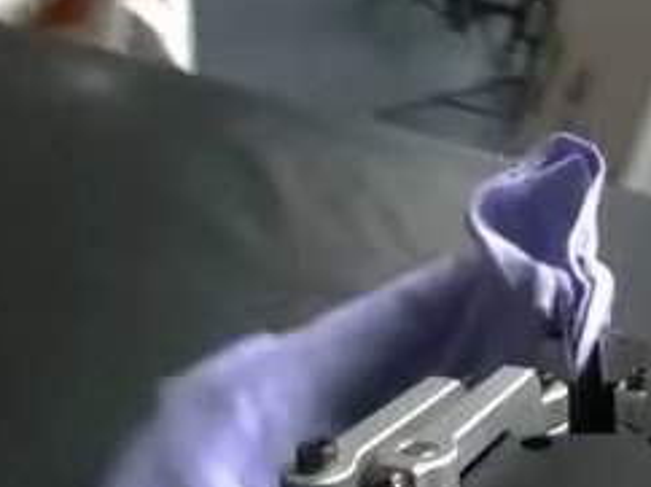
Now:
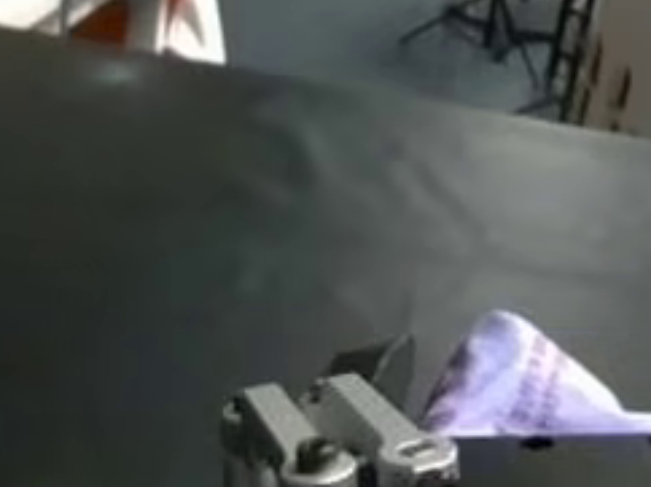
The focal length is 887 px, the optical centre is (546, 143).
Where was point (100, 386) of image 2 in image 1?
[69, 433]
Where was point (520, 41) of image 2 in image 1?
[482, 12]
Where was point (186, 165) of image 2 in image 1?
[156, 189]
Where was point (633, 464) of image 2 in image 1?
on the gripper
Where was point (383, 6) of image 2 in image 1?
out of view
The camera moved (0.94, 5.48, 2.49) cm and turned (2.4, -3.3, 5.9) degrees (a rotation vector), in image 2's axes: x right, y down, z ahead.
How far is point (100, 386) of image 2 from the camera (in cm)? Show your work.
Match in image 1: (69, 433)
Lens distortion: small
Without the rotation = (69, 433) rotated by (-2.4, 3.3, -5.9) degrees = (159, 511)
Parallax in y = 511 − 386 = 125 px
Pixels from centre = 511 − 143 = 368 px
Depth = (focal length × move down − pixels from centre × move ahead) / parallax = (887 × 5.48 − 368 × 2.49) / 125 = (4860.76 − 916.32) / 125 = 3944.44 / 125 = 31.6 cm
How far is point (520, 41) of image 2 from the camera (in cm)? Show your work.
Match in image 1: (482, 12)
Lens distortion: small
Without the rotation = (482, 12) rotated by (-2.4, 3.3, -5.9) degrees = (522, 55)
Parallax in y = 55 − 41 = 14 px
Pixels from centre = 55 − 143 = -88 px
Depth = (focal length × move down − pixels from centre × move ahead) / parallax = (887 × 5.48 − (-88) × 2.49) / 14 = (4860.76 − (-219.12)) / 14 = 5079.88 / 14 = 362.8 cm
